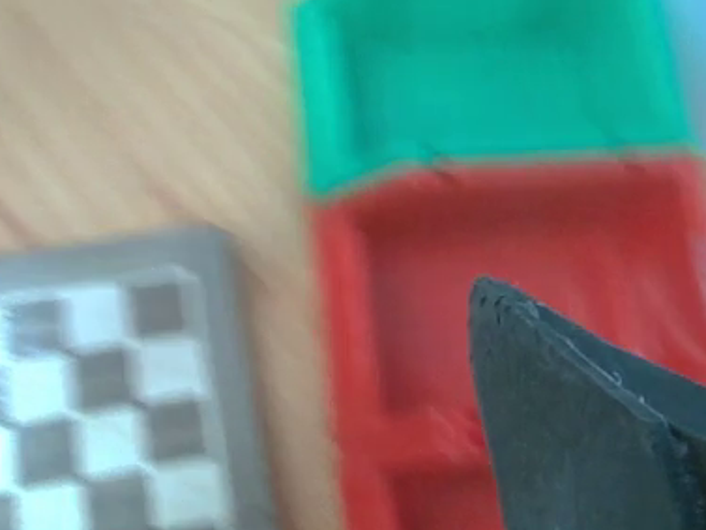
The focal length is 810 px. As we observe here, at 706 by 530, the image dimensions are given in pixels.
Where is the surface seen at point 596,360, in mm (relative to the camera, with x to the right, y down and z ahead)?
(30, 12, 106)

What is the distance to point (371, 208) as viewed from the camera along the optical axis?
1.326 ft

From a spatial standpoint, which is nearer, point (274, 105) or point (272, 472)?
point (272, 472)

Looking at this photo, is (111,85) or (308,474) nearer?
(308,474)

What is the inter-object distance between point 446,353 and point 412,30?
188 mm

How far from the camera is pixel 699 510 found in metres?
0.078

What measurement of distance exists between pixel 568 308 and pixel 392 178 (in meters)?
0.134

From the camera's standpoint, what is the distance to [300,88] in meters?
0.423

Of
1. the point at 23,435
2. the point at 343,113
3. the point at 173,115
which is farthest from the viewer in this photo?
the point at 173,115

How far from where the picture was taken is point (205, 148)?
44.2 cm

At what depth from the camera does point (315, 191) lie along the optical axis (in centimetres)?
40.5

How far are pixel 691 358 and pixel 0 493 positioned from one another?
320 mm

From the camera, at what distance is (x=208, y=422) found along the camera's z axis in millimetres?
380

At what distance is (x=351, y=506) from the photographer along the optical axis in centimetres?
37.0

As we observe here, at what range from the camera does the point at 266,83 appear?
45.9 centimetres

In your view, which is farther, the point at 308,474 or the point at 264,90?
the point at 264,90

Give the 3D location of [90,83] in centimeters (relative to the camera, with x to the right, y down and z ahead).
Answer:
(-15.1, -10.5, 44.2)

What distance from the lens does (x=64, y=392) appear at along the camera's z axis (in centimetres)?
37.3

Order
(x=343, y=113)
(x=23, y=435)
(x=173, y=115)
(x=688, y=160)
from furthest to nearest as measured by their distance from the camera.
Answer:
(x=173, y=115), (x=343, y=113), (x=688, y=160), (x=23, y=435)

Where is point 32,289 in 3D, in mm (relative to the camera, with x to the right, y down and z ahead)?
(-159, 12, 383)

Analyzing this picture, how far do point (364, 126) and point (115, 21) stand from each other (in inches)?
6.31

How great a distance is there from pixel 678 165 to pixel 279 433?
0.228 metres

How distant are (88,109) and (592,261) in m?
0.291
